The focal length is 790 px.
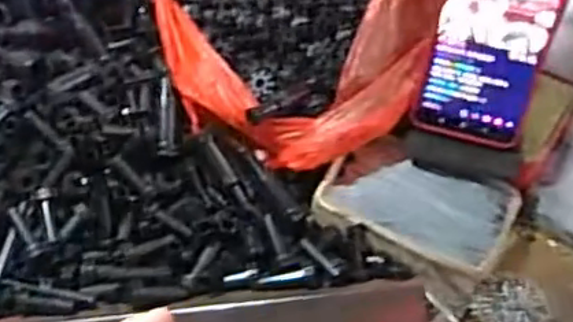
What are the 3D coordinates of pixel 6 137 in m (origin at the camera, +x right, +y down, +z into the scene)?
(-0.198, -0.017, 0.547)

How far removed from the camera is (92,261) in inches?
21.43

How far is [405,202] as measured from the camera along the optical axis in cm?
57.8

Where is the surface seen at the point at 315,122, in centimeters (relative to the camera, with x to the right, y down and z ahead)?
(2.0, -2.6, 55.1)

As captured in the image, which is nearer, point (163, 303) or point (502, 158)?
point (163, 303)

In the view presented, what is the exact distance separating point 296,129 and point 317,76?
48mm

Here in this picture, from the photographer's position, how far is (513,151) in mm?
567

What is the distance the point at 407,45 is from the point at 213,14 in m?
0.149

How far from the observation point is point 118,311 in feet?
1.687

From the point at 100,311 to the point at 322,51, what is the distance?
0.804 ft

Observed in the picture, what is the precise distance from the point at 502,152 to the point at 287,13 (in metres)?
0.186

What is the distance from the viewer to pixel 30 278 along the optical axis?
52.1cm

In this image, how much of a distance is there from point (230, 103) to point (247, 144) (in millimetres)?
35

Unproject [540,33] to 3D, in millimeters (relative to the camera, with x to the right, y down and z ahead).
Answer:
(169, -85, 543)

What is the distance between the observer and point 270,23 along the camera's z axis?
59.5 cm

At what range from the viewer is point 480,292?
553 millimetres

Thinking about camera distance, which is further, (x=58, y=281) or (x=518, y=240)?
(x=518, y=240)

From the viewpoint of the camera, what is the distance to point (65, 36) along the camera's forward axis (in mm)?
612

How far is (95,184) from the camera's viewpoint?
539 mm

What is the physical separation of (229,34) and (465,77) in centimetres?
17.5
